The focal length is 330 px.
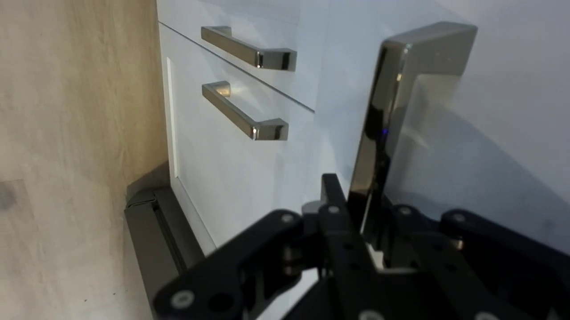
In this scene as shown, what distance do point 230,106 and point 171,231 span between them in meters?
0.527

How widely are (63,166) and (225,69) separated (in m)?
0.610

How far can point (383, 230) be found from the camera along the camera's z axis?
132mm

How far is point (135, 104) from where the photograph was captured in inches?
30.99

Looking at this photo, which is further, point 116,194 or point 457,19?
point 116,194

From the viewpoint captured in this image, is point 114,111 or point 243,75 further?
point 114,111

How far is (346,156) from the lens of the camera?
0.722ft

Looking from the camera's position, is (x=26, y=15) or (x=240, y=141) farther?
(x=26, y=15)

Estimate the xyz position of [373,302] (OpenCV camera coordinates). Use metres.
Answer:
(0.019, 0.032, 0.073)

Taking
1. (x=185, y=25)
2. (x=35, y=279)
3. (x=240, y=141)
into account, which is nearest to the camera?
(x=240, y=141)

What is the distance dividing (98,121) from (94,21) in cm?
22.0

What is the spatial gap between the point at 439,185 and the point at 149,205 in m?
0.802

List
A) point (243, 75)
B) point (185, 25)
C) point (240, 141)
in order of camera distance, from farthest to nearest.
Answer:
point (185, 25), point (240, 141), point (243, 75)

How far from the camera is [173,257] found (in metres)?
0.676

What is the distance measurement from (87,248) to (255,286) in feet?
3.204

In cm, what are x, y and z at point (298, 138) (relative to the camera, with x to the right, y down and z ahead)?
(0.9, -1.9, 26.8)

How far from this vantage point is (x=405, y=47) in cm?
10.4

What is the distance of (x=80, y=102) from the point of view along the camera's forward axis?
72.6 cm

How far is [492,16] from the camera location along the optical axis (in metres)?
0.129

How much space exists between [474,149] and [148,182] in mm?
887

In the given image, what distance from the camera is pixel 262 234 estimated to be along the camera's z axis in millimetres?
110

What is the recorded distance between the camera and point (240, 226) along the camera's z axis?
17.14 inches

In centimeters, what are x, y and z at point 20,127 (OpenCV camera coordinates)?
(-56.3, -7.1, 69.1)
